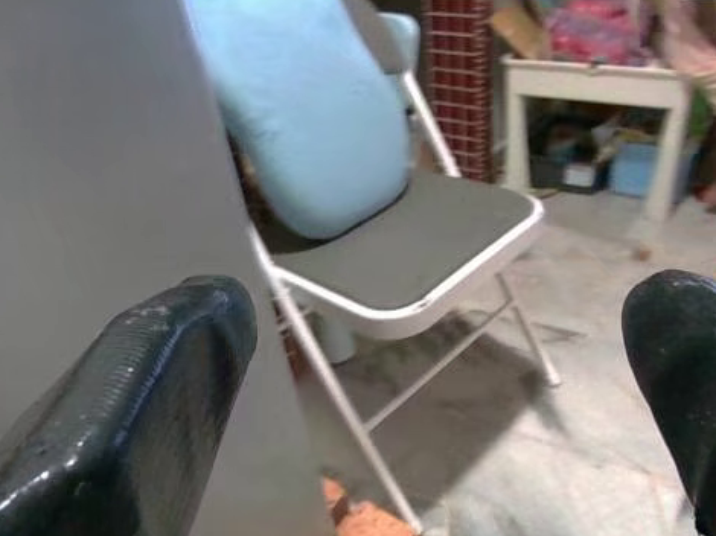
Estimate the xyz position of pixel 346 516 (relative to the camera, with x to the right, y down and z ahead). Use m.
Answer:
(-0.014, 0.321, 0.791)

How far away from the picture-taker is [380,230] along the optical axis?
93.9cm

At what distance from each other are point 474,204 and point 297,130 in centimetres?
30.0

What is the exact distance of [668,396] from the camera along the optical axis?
8.6cm

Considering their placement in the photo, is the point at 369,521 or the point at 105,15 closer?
the point at 105,15

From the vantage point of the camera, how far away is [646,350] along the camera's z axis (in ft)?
0.303

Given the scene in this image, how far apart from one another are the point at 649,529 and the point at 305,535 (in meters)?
0.553

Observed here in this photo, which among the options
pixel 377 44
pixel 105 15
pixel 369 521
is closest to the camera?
pixel 105 15

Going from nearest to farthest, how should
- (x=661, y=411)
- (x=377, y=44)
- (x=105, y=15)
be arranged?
(x=661, y=411)
(x=105, y=15)
(x=377, y=44)

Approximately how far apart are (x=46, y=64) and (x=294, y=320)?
57.7 centimetres

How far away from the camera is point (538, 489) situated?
978mm

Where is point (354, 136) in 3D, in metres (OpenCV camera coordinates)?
(-0.005, -0.195, 0.918)

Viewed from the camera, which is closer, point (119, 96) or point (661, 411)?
point (661, 411)

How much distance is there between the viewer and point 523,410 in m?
1.113

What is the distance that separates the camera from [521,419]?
109.7cm

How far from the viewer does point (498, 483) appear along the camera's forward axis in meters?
0.997

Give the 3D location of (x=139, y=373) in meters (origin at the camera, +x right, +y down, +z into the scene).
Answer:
(-0.024, 0.011, 0.068)

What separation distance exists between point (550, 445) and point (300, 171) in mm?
630

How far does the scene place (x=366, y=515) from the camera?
78.5 centimetres

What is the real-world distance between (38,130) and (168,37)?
0.102m

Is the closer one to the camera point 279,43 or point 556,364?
point 279,43

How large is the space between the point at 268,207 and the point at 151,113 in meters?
0.527

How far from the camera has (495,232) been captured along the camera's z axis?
34.99 inches
